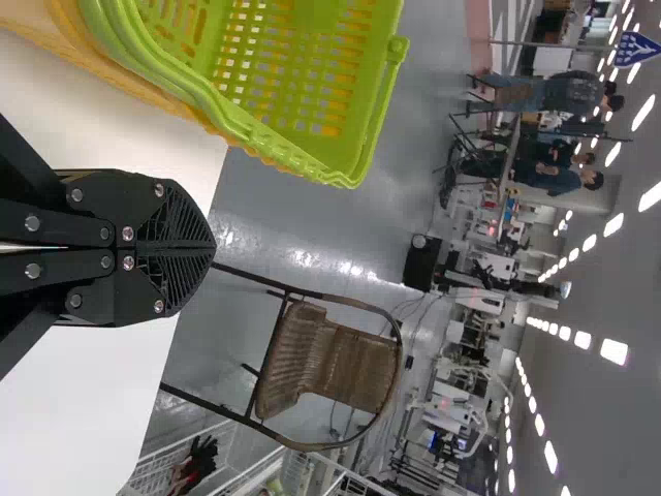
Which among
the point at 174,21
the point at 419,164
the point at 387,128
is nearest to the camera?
the point at 174,21

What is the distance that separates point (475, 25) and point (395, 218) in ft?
8.416

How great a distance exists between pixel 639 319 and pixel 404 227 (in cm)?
331.7

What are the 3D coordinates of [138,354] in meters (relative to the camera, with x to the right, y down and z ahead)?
(-0.229, 0.128, 0.473)

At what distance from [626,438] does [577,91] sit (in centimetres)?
388.4

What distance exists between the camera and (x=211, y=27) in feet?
1.339

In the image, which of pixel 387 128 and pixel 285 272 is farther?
pixel 387 128

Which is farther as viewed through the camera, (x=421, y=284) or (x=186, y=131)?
(x=421, y=284)

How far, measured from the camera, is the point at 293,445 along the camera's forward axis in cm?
137.3

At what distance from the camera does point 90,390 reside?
42.7cm

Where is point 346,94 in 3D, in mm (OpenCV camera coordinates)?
(10, -137, 369)

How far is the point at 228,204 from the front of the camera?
1.609m

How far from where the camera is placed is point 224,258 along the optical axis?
1.669 m

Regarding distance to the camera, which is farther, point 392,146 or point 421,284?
point 421,284

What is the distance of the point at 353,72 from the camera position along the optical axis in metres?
0.367

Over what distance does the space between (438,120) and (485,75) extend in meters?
1.362

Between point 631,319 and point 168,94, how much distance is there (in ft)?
20.660

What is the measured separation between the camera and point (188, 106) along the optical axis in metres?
0.196

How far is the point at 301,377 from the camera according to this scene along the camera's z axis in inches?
64.63

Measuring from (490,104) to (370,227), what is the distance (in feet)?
9.587

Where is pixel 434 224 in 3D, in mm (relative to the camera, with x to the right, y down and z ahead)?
(1265, -268, 5203)

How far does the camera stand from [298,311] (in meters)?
1.447

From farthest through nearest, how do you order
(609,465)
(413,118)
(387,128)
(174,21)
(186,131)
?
(609,465)
(413,118)
(387,128)
(186,131)
(174,21)
